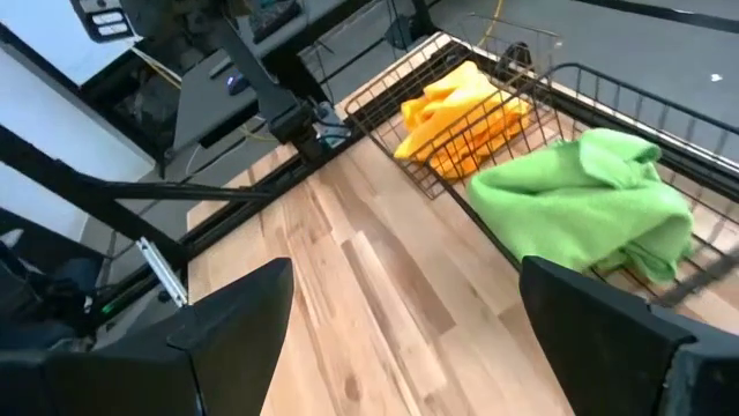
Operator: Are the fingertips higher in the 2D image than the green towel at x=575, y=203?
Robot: no
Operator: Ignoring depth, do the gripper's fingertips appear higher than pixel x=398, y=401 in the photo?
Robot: yes
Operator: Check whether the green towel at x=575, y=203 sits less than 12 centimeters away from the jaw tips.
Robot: no
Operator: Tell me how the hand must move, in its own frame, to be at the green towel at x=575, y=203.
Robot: right by 17.1 centimeters; down by 5.9 centimeters; forward by 22.6 centimeters
